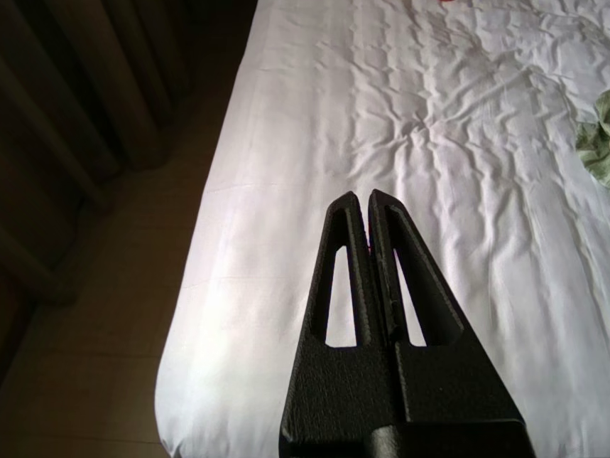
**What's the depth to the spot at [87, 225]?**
roughly 1.534 m

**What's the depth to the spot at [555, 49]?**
roughly 0.839 m

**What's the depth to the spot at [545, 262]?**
roughly 0.595 m

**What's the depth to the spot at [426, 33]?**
roughly 0.903 m

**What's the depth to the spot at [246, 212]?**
roughly 0.683 m

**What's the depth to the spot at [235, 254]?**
roughly 0.645 m

